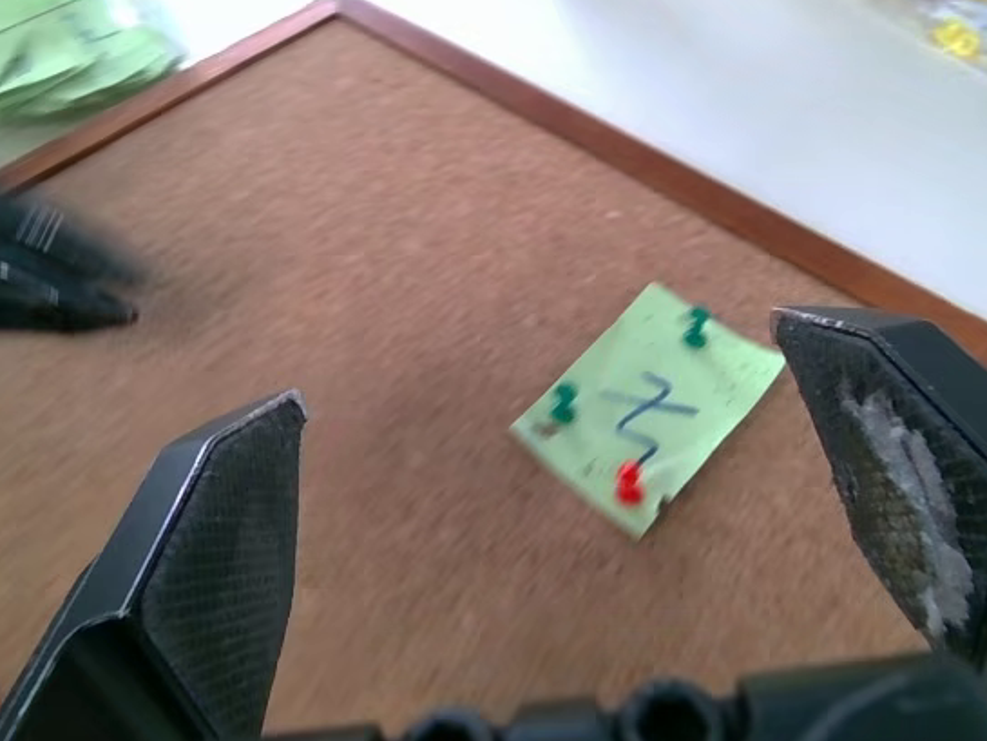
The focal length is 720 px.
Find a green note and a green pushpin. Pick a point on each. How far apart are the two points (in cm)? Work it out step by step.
Green note: at (699, 392), depth ≈ 23.1 cm
Green pushpin: at (694, 337), depth ≈ 24.0 cm
Difference in the image plane ≈ 1.8 cm
Depth difference = 24.0 - 23.1 = 0.9 cm
Straight-line distance = √(difference in the image plane² + depth difference²) = √(1.8² + 0.9²) = 2.0 cm
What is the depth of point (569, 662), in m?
0.184
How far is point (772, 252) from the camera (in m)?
0.266
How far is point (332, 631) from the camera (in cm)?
18.8
